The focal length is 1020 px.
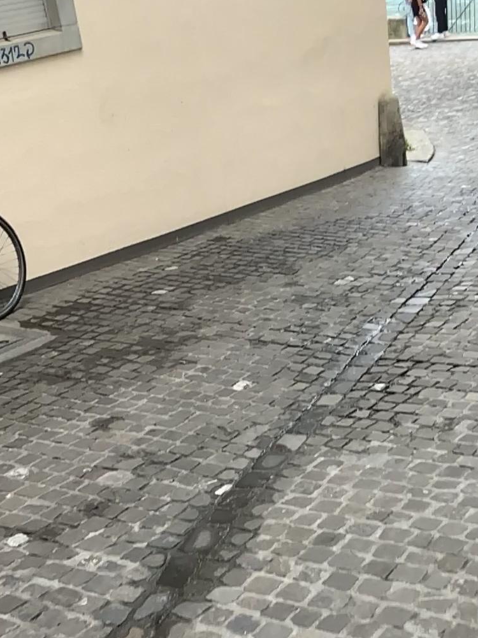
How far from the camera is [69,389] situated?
4895 millimetres

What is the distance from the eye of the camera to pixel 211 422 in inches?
169

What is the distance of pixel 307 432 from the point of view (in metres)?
4.06

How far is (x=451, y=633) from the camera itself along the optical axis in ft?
8.58

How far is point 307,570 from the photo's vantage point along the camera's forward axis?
3.02 m

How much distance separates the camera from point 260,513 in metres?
3.43

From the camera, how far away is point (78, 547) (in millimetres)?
3356
